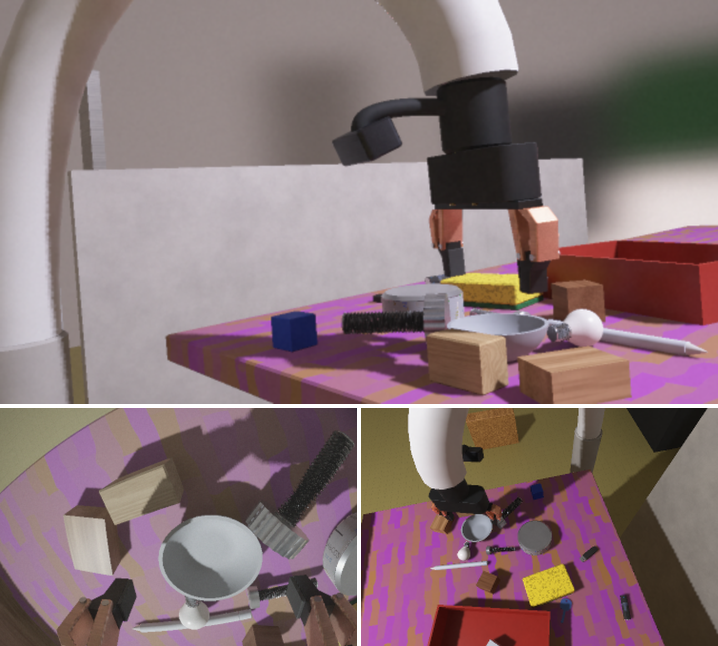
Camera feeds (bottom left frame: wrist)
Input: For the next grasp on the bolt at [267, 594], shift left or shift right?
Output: right
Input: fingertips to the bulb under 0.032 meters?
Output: nope
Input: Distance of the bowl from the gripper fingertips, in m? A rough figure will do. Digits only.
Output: 0.06
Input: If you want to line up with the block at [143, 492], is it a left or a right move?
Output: left
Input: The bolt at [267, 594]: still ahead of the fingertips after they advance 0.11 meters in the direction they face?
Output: nope
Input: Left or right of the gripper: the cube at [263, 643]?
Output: right
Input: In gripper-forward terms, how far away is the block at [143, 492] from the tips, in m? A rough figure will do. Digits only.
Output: 0.02
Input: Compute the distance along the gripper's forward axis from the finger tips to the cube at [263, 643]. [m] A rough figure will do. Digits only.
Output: 0.04
